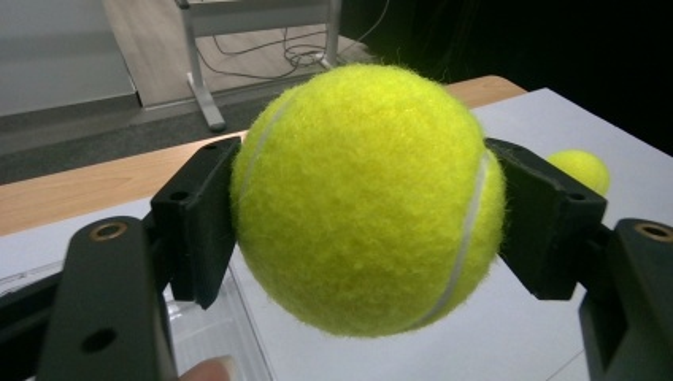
Checking the spot at pixel <524, 202> against the spot at pixel <551, 67>, the farther from the camera turns out to be the spot at pixel <551, 67>.
The spot at pixel <221, 221> lies at roughly 9.0cm from the camera.
The segment joining the spot at pixel <219, 183> and the spot at pixel <551, 67> has a length of 144.8cm.
The distance of the spot at pixel <502, 181> from the spot at pixel <524, 202> is about 0.8cm.
In this image, the depth of the spot at pixel <502, 181> is roughly 8.7cm.
The spot at pixel <394, 154> appears at a camera distance of 7.4cm.
